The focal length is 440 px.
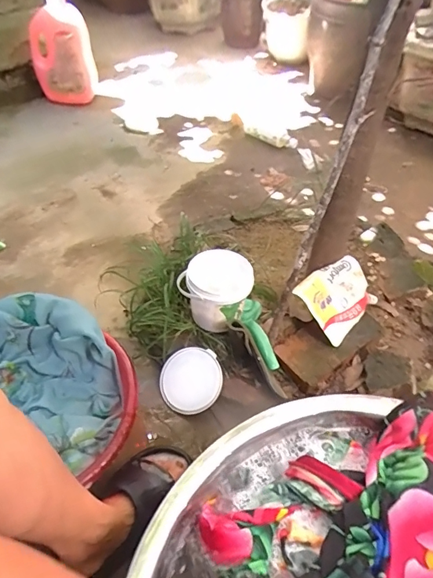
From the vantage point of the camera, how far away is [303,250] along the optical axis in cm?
78.1

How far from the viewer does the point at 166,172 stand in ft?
4.596

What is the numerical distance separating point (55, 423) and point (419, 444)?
551 mm

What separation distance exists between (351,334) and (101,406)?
50.9 centimetres

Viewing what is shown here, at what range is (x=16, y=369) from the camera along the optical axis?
0.756m

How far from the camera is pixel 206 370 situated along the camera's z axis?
2.739ft

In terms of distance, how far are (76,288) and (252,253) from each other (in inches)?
17.61

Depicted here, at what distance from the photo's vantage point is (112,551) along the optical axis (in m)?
0.627

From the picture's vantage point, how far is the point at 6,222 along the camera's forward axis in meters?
1.284

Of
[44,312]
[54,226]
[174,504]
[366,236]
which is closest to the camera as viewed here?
[174,504]

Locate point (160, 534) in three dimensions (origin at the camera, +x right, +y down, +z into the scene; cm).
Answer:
(-6.9, 30.3, 54.0)

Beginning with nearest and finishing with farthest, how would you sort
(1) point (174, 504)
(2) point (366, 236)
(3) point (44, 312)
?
(1) point (174, 504), (3) point (44, 312), (2) point (366, 236)

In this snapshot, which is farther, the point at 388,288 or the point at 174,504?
the point at 388,288

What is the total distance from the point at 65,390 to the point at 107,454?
18.0cm

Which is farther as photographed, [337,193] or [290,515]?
[337,193]

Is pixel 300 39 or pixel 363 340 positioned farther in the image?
pixel 300 39

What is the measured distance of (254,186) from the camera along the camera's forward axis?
1429 mm

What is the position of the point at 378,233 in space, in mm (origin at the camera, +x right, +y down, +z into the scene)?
(402, -138, 1087)

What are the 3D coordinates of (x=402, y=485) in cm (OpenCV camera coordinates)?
(23.7, 25.0, 55.9)

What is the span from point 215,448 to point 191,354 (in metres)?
0.266

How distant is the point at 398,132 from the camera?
1.660m

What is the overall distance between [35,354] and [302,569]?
1.815ft

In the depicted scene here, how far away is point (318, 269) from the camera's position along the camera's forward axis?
3.032ft
